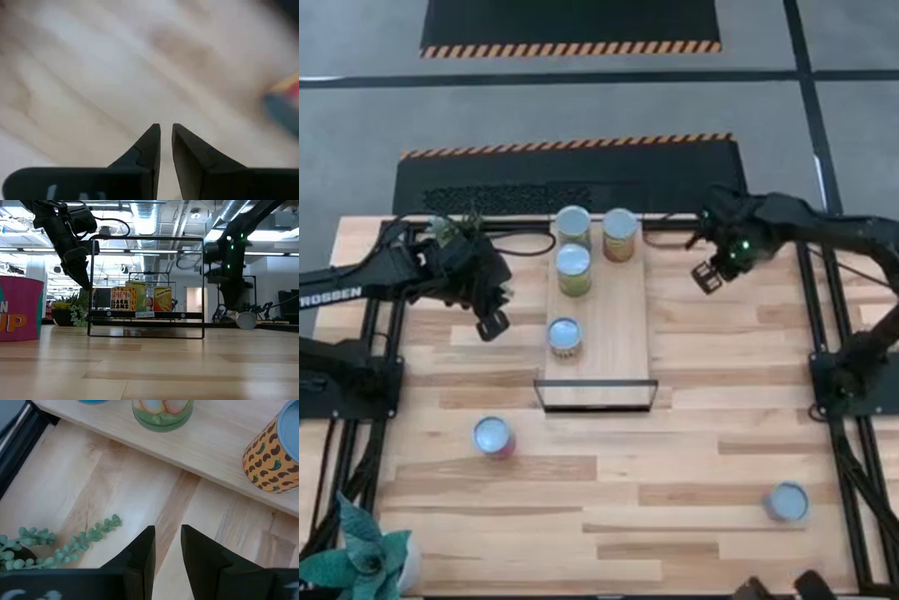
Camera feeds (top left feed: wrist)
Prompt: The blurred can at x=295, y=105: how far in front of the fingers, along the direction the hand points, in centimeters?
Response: Roughly 7.7 cm.

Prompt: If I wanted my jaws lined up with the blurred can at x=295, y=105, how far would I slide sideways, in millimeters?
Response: I'd say 142 mm to the right.

